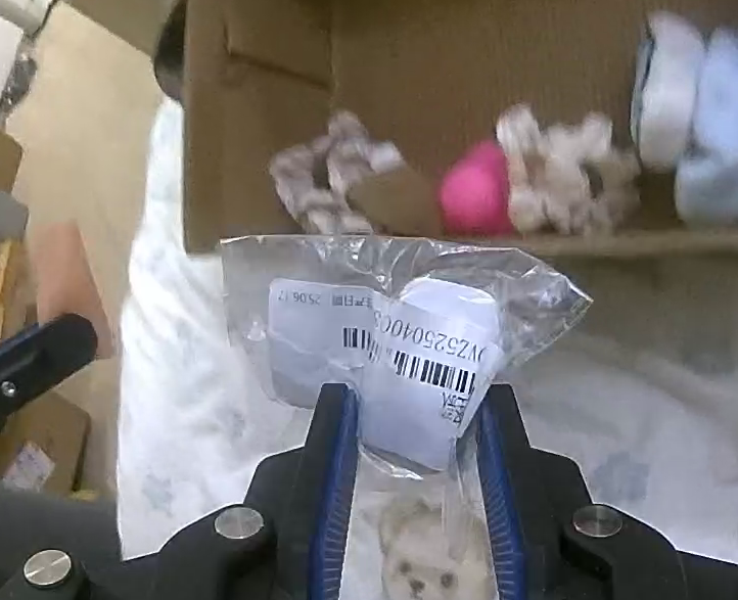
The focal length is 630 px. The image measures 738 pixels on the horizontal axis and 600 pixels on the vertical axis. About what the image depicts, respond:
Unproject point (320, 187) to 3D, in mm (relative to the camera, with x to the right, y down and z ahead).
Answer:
(-24, -54, 303)

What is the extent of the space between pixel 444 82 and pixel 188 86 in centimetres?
12.6

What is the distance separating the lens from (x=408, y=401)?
4.92 inches

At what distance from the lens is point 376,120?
0.326m

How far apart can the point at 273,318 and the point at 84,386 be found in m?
1.316

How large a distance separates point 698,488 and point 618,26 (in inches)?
7.81

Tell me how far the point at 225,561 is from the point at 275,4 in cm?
30.0

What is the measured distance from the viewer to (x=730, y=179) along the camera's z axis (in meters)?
0.183

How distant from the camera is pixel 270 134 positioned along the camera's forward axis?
1.015 feet

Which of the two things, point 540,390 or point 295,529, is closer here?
point 295,529

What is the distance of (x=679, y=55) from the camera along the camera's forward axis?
0.639 feet

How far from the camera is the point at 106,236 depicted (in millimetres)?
1445

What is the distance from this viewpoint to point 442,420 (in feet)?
0.396

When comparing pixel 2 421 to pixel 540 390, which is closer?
pixel 2 421

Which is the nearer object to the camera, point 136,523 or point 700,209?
point 700,209

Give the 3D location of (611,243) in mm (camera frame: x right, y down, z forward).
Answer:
(68, -15, 166)

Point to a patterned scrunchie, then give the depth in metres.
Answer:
(331,175), 0.294 metres

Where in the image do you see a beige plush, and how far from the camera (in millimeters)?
[561,172], 230 millimeters

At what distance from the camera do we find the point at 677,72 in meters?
0.194
